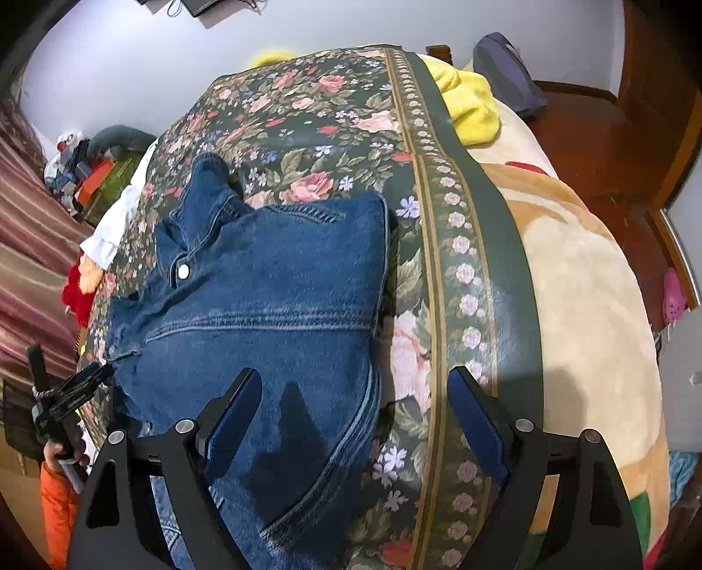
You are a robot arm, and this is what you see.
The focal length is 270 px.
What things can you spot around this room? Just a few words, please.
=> Bed, clothing, curtain, bag, doorway, gripper
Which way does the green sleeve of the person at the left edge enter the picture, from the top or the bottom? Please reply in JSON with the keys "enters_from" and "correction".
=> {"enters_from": "bottom", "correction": "The sleeve is orange, not green."}
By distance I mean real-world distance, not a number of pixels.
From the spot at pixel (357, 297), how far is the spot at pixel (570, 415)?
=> Approximately 141 millimeters
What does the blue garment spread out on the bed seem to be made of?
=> It seems to be made of denim.
